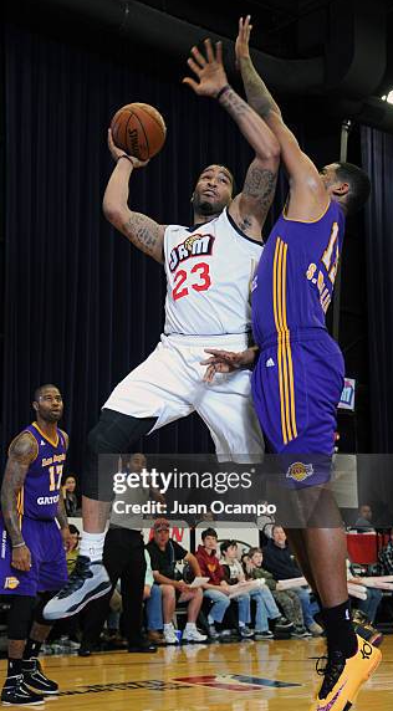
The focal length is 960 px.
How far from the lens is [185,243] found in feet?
13.7

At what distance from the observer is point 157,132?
447 cm

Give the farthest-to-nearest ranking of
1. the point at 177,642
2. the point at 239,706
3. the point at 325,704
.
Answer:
1. the point at 177,642
2. the point at 239,706
3. the point at 325,704

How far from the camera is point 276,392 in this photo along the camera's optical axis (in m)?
3.50

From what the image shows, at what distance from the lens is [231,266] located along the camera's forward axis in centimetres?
403

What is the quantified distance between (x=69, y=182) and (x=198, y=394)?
8.67m

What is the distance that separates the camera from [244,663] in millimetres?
7687

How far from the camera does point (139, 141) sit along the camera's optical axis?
14.5 feet

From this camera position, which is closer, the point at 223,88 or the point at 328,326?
the point at 223,88

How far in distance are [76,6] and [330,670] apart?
9.54m

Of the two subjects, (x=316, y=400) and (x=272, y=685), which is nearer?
(x=316, y=400)

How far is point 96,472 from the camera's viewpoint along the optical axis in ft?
12.1

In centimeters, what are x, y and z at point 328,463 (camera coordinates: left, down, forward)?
(-48, 39, 347)

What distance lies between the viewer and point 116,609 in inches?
338

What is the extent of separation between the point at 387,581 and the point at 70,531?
3896 millimetres

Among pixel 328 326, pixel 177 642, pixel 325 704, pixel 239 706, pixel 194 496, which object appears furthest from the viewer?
pixel 328 326

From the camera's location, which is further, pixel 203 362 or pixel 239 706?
pixel 239 706

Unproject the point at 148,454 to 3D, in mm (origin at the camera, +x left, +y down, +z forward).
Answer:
(608, 1256, 12124)

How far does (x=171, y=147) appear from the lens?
13.2 m

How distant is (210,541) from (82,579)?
5957 mm

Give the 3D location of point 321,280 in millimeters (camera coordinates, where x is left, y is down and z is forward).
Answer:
(-484, -291, 3698)

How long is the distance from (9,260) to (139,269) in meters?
1.85

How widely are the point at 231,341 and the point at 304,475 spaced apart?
0.78 metres
